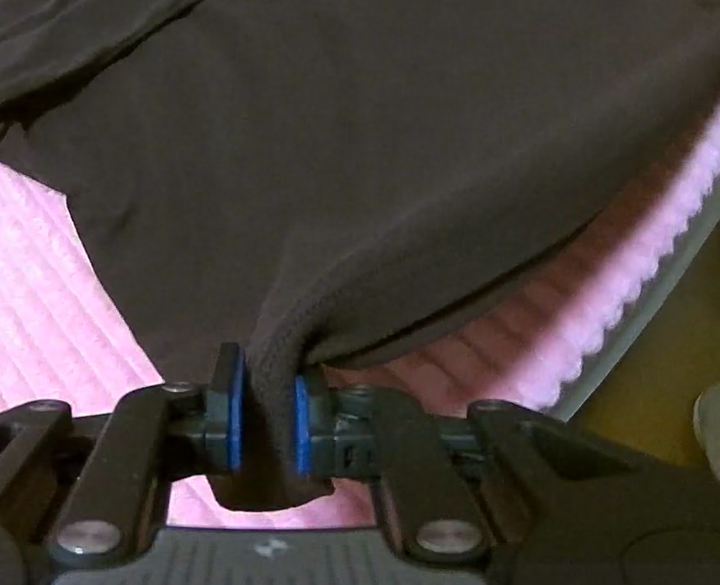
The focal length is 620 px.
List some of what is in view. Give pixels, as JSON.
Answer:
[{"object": "dark brown garment", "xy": [323, 83]}]

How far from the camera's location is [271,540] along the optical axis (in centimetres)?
6.6

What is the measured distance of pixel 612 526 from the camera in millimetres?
67

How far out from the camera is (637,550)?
6.3 cm

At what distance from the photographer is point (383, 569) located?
6.3cm

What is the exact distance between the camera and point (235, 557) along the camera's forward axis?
6.3cm

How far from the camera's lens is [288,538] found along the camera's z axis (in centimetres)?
6.7

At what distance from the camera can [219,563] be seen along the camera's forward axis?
0.061 meters

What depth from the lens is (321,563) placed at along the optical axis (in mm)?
63
